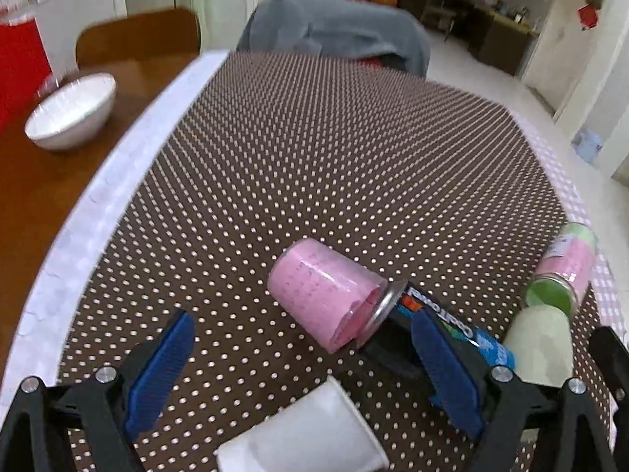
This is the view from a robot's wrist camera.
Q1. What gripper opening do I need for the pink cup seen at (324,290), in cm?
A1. approximately 7.4 cm

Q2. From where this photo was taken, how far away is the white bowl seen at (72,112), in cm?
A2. approximately 36.8 cm

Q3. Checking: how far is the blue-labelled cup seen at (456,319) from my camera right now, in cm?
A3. approximately 17.9 cm

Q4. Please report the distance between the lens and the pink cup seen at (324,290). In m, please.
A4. approximately 0.193 m

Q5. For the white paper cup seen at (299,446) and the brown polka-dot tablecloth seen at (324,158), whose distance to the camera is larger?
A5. the brown polka-dot tablecloth

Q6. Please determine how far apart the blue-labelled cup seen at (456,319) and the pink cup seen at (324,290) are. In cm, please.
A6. approximately 9.4 cm

